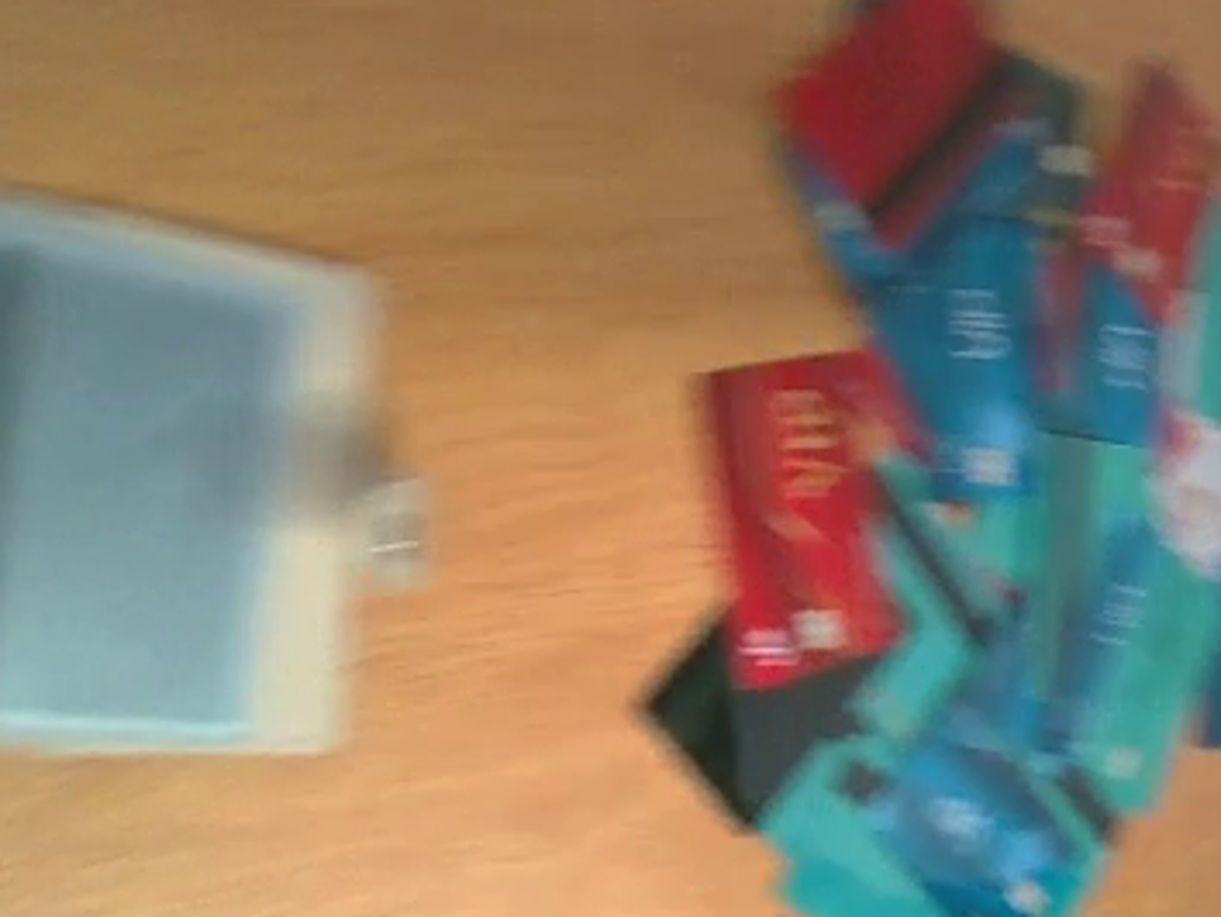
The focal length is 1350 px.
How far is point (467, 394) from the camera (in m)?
0.314
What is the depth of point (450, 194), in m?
0.309
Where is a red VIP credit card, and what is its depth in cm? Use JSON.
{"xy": [788, 429], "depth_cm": 37.3}
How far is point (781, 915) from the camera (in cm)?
38.0
